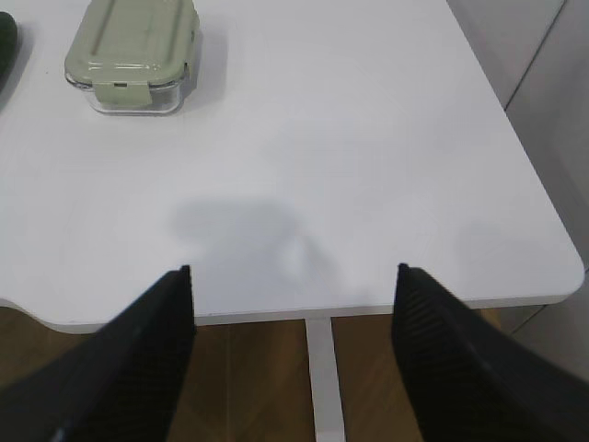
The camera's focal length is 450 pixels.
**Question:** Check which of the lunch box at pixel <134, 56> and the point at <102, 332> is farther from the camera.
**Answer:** The lunch box at pixel <134, 56>.

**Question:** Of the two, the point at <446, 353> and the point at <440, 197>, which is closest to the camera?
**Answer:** The point at <446, 353>.

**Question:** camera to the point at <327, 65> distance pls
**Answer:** 19.3in.

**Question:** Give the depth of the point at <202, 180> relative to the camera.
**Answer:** 15.1in.

